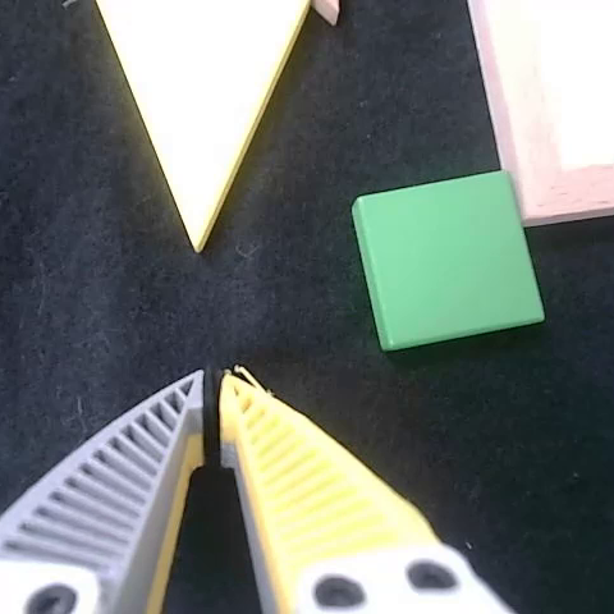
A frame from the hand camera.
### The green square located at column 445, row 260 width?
3.5 cm

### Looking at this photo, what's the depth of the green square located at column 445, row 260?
12.6 cm

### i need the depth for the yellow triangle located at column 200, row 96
13.7 cm

